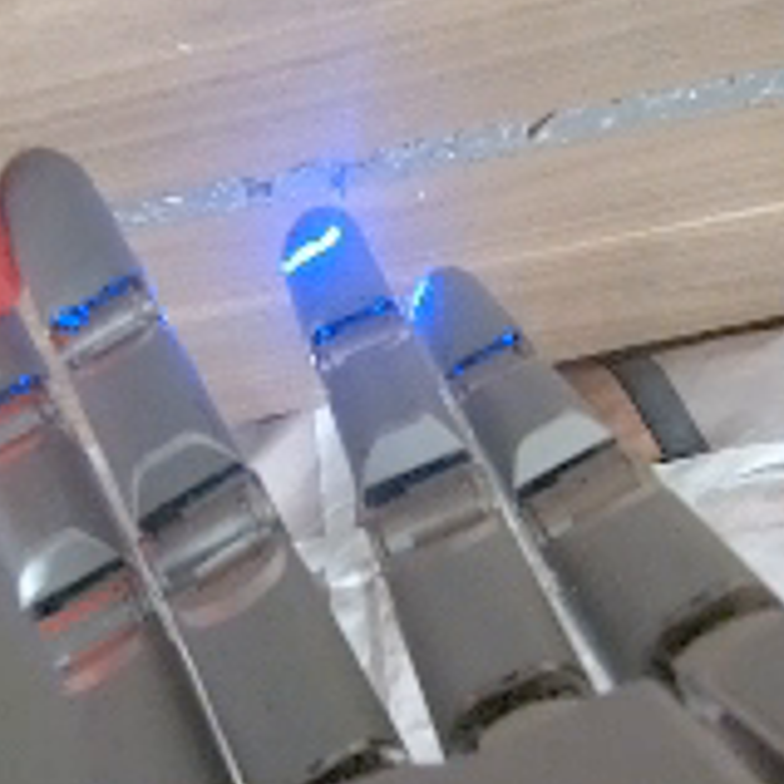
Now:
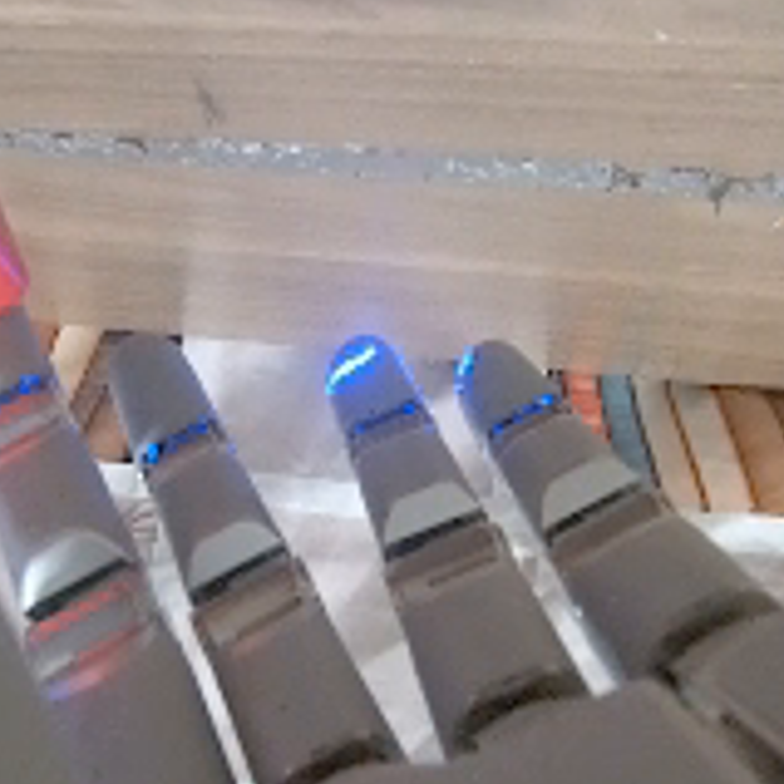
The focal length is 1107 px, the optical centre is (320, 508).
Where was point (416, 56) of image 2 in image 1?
[2, 120]
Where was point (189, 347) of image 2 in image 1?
hidden
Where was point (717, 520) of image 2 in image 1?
hidden
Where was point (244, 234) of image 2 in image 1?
out of view
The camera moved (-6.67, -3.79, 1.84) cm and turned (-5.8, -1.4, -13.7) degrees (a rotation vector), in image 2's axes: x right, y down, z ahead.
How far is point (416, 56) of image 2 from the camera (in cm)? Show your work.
Same point in image 1: (2, 120)
Lens distortion: small, but non-square pixels can throw off triangulation
Estimated depth ≈ 24.4 cm
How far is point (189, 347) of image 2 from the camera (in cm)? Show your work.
Same point in image 1: hidden, so can't triangulate
Estimated depth ≈ 58.6 cm
